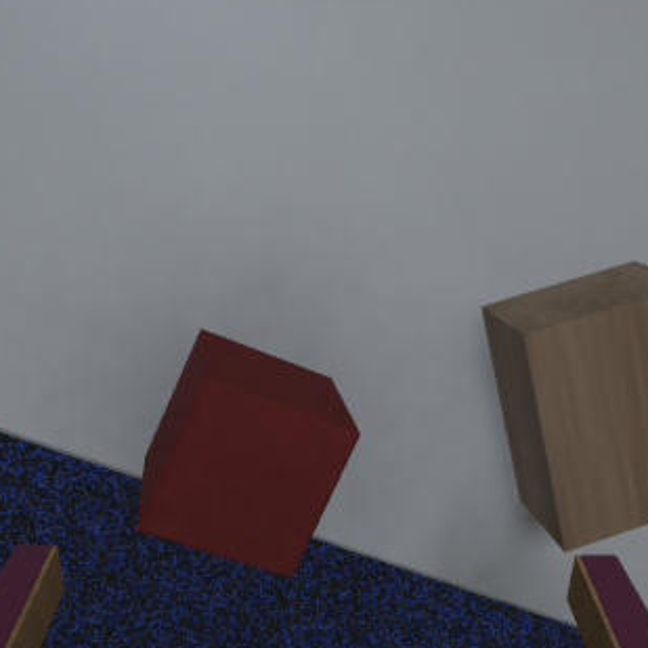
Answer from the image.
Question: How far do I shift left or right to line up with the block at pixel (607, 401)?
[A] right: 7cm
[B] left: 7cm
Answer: A

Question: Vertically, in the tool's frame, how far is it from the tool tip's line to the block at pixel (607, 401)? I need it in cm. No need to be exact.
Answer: Up: 1cm

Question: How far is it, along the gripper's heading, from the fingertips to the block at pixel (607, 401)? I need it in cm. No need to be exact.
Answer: 4cm

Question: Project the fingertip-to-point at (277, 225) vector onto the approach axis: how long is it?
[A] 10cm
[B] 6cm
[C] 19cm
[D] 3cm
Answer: B

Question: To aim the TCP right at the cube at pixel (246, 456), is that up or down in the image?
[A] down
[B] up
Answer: B

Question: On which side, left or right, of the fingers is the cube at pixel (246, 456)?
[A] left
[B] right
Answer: A

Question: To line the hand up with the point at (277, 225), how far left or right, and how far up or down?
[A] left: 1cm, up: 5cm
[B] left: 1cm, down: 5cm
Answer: A

